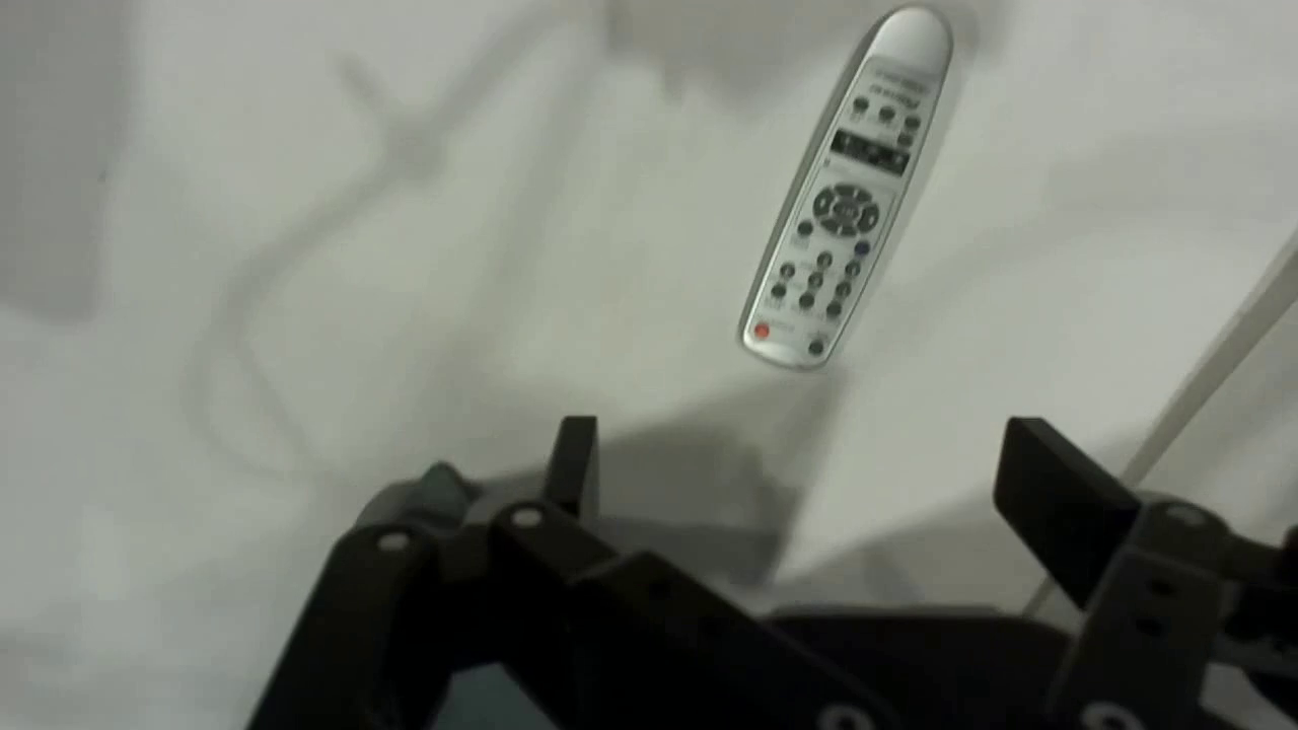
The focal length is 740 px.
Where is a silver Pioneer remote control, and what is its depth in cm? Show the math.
Pixel: (832, 231)
Edges: (801, 164), (900, 205)
Size in pixels = √((900 − 801)² + (205 − 164)²) = 107 px
Physical size ≈ 5.0 cm
Distance = focal length × physical size ÷ size in pixels = 740 × 5.0 ÷ 107 = 34.6 cm
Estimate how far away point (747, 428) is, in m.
0.387
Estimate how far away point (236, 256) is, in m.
0.361
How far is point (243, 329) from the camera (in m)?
0.373
